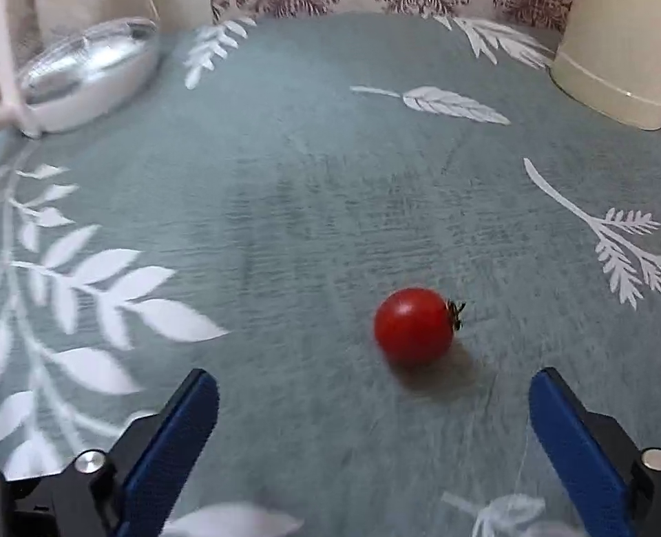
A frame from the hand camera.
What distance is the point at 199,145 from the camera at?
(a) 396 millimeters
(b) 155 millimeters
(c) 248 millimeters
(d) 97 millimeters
(c) 248 millimeters
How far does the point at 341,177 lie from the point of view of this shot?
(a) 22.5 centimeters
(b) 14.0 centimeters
(a) 22.5 centimeters
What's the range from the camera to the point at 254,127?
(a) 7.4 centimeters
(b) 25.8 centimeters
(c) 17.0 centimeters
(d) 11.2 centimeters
(b) 25.8 centimeters
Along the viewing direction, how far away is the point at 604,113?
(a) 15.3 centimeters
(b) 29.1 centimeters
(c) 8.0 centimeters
(b) 29.1 centimeters
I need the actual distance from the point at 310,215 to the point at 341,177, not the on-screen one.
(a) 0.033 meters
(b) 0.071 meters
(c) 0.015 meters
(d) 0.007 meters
(a) 0.033 meters
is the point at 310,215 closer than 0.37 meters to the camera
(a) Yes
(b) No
(a) Yes
